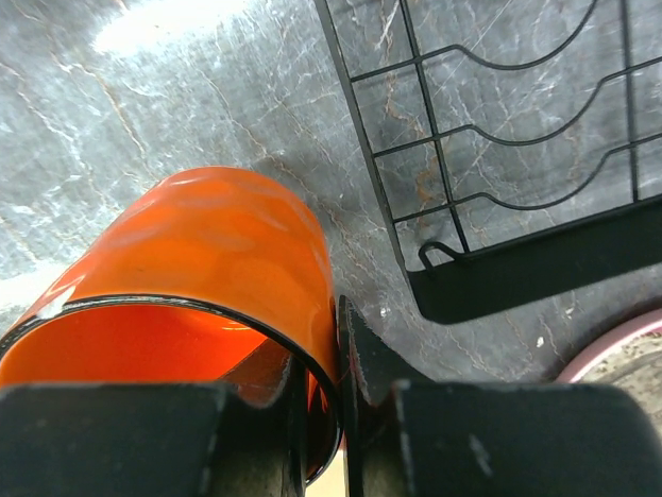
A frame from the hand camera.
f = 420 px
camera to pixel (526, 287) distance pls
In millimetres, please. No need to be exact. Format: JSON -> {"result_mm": 189}
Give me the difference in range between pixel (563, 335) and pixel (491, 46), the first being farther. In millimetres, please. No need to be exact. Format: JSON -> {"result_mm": 72}
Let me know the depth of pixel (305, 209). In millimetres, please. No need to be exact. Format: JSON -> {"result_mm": 155}
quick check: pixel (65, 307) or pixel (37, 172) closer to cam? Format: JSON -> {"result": "pixel (65, 307)"}
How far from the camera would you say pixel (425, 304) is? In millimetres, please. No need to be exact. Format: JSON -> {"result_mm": 197}
